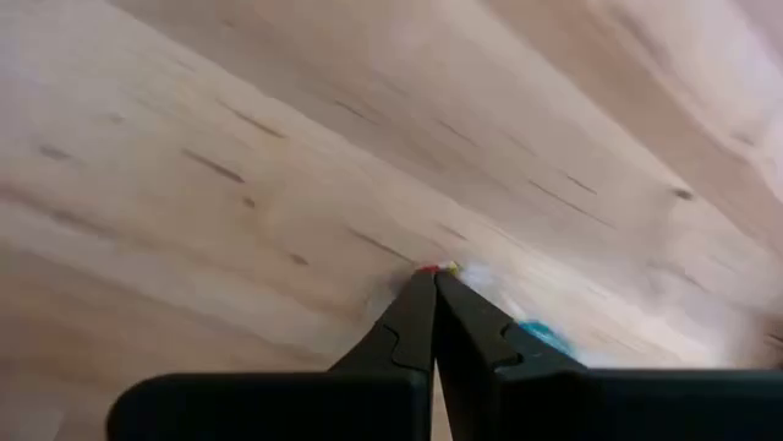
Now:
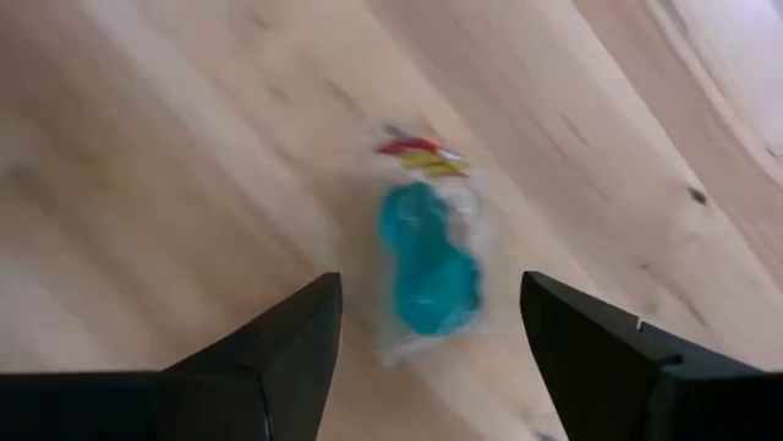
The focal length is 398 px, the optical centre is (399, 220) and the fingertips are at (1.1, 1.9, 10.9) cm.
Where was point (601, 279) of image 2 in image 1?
[615, 287]
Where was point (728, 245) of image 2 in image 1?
[713, 225]
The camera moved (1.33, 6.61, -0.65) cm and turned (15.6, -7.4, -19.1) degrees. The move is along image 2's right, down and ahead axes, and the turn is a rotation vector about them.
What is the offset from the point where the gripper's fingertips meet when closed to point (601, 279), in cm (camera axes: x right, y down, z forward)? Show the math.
Match in image 1: (615, 287)
Lens distortion: small
Corrected for the turn = (615, 287) rotated by (-15.6, 7.4, 19.1) degrees = (656, 512)
Shift in y = 512 − 279 = 233 px
Pixels from centre = 512 − 220 = 292 px
Depth = (focal length × move down − pixels from centre × move ahead) ÷ shift = (398 × 6.61 − 292 × (-0.65)) ÷ 233 = (2630.78 − (-189.8)) ÷ 233 = 2820.58 ÷ 233 = 12.1 cm
Right of the camera = (x − centre x) × depth ÷ focal length = (601 − 399) × 12.1 ÷ 398 = 6.1 cm
Down from the camera = (y − centre y) × depth ÷ focal length = (279 − 220) × 12.1 ÷ 398 = 1.8 cm
From the fingertips = (right, down, depth) − fingertips = (6.1, 1.8, 12.1) − (1.1, 1.9, 10.9) = (5.0, -0.1, 1.2) cm
Between the fingers? no
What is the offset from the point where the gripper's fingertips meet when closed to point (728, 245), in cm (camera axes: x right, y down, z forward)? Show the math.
Match in image 1: (713, 225)
Lens distortion: small
Corrected for the turn = (713, 225) rotated by (-15.6, 7.4, 19.1) degrees = (795, 481)
Shift in y = 481 − 245 = 236 px
Pixels from centre = 481 − 220 = 261 px
Depth = (focal length × move down − pixels from centre × move ahead) ÷ shift = (398 × 6.61 − 261 × (-0.65)) ÷ 236 = (2630.78 − (-169.65)) ÷ 236 = 2800.43 ÷ 236 = 11.9 cm
Right of the camera ≈ 10.0 cm
Down from the camera ≈ 0.8 cm
From the fingertips = (right, down, depth) − fingertips = (10.0, 0.8, 11.9) − (1.1, 1.9, 10.9) = (8.9, -1.1, 1.0) cm
Between the fingers? no
